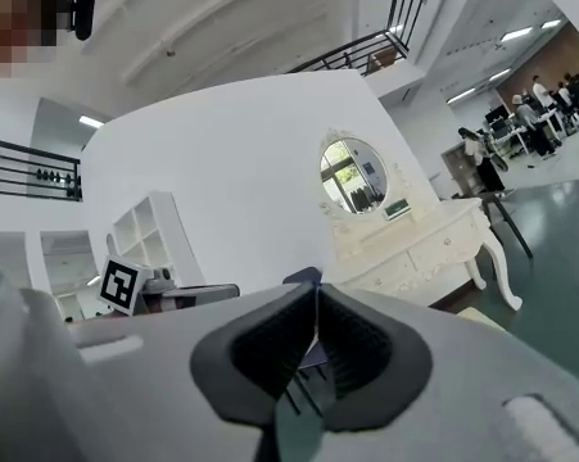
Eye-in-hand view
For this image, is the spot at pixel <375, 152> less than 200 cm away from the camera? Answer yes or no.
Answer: yes
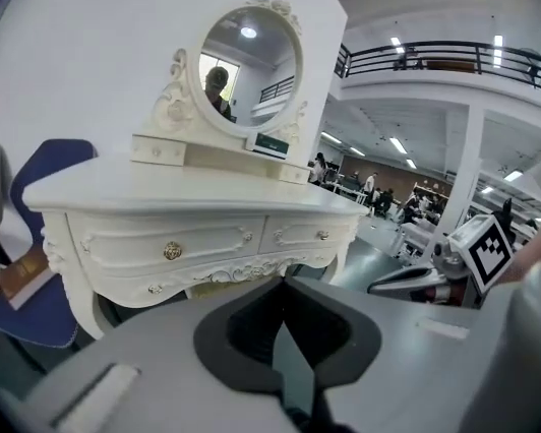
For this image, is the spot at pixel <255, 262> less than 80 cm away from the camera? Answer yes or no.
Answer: yes
